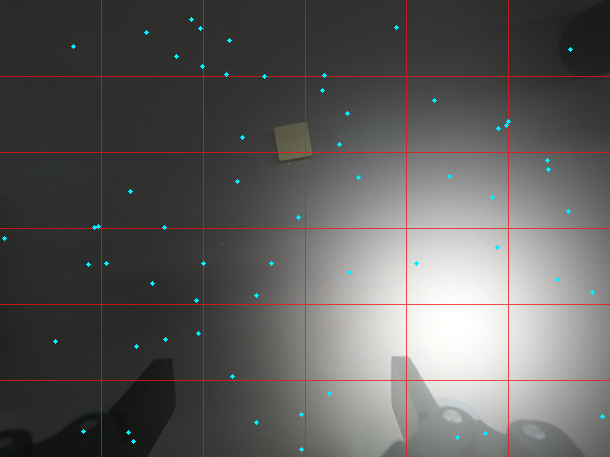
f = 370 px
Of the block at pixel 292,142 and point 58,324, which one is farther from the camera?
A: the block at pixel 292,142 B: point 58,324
B
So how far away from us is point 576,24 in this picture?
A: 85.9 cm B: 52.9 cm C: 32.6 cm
B
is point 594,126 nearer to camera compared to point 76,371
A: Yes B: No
A
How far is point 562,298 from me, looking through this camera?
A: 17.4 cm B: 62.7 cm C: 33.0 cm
B
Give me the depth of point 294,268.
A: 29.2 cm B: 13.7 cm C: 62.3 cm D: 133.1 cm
C
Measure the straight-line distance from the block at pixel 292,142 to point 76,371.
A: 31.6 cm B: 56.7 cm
B
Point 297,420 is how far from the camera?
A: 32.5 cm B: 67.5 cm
B
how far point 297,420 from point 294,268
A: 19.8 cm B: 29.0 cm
B
